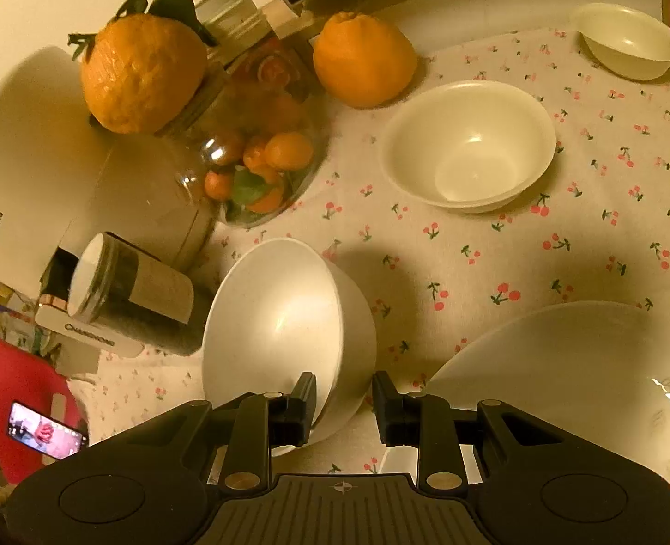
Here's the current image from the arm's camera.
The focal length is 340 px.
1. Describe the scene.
A black gripper reaches over a table covered with a patterned cloth and holds a white bowl by its rim. Other pale bowls and a large white dish sit nearby. Orange fruits, a clear glass jar with small fruits inside and a dark jar are toward the upper left.
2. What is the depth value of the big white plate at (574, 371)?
Around 13.3 centimetres.
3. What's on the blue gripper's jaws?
The gripper is black, not blue; it's holding a white bowl.
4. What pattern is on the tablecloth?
Small red cherries with green leaves
